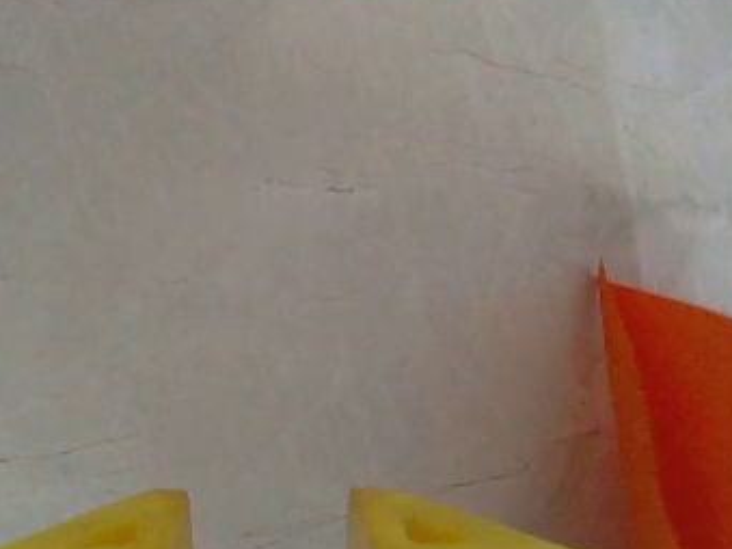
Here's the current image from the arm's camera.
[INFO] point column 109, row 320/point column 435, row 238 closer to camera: point column 109, row 320
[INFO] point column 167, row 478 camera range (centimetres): 18.0
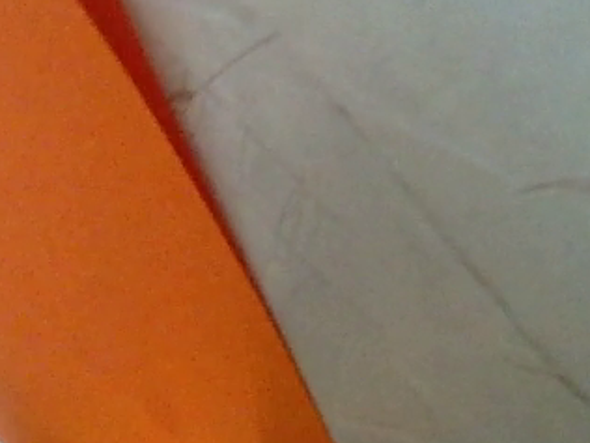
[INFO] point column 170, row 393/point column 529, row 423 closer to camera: point column 529, row 423
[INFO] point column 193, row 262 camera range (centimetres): 7.9
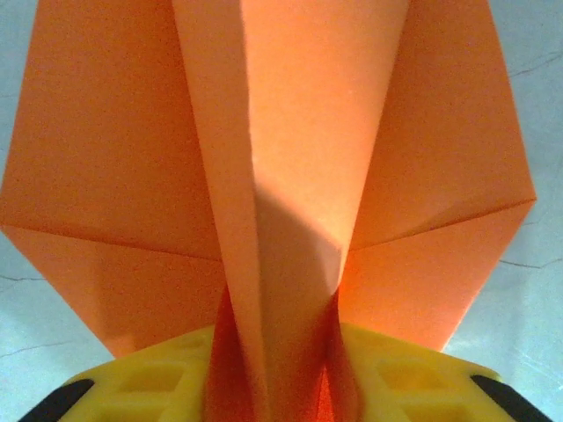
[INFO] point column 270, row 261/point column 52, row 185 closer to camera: point column 270, row 261
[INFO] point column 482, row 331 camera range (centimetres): 9.3
